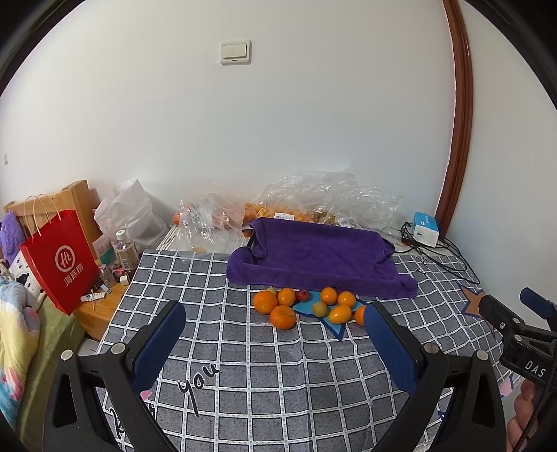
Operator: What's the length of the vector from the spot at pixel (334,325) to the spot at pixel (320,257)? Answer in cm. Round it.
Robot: 18
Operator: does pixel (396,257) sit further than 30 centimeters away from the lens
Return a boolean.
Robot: true
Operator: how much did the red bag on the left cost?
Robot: Can't tell its price from a photo.
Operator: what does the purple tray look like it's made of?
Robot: It looks like plastic.
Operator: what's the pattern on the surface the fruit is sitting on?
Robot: It's a white or light grey surface with a dark grid of checks.
